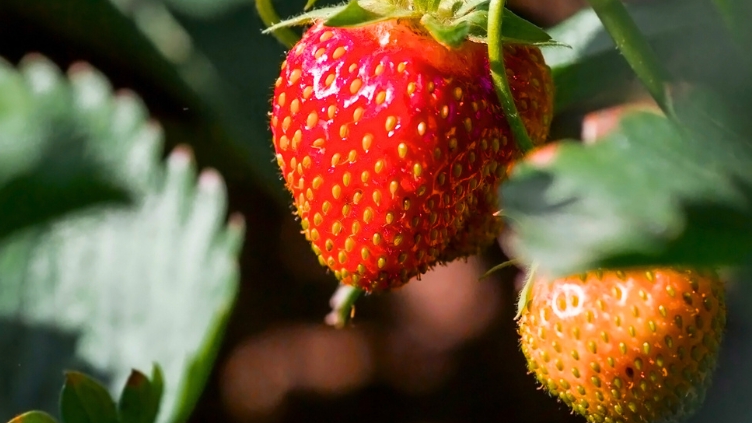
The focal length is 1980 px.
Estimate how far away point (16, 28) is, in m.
0.384
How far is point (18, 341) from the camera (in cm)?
31.4
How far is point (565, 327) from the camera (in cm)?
23.7
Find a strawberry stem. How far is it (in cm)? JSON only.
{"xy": [608, 6], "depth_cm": 21.1}
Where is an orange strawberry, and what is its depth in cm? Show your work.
Pixel: (626, 342)
Edges: (520, 342), (718, 342)
Apparent size = 718 − 520 = 198 px
True size ≈ 2.4 cm
Depth = focal length × true size ÷ apparent size = 1980 × 2.4 ÷ 198 = 24.0 cm
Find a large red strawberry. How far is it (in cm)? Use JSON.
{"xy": [402, 116], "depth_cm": 23.4}
